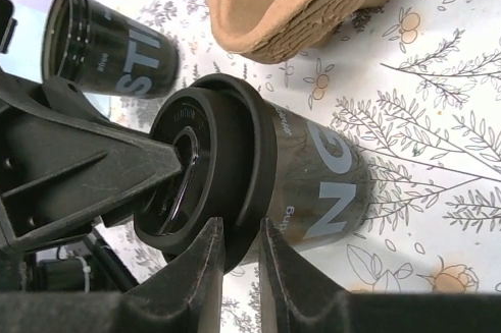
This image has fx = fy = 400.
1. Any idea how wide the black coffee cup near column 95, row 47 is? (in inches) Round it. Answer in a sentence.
Edge to edge, the black coffee cup near column 95, row 47 spans 3 inches.
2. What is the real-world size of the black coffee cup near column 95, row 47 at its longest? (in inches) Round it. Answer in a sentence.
The length of the black coffee cup near column 95, row 47 is about 5 inches.
